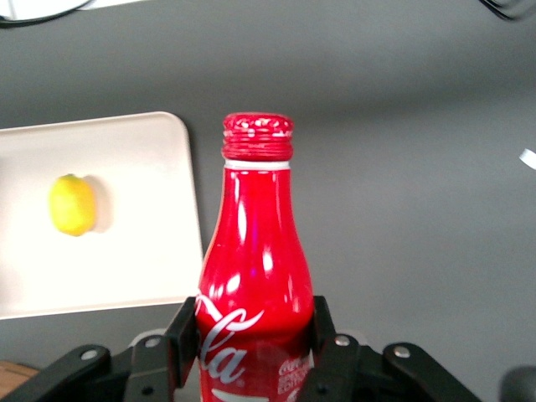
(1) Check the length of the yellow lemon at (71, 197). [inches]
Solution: 3 inches
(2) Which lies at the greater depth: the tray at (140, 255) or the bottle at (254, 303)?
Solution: the tray
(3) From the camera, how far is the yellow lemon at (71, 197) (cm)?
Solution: 41 centimetres
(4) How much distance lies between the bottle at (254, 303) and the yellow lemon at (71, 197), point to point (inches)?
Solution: 15 inches
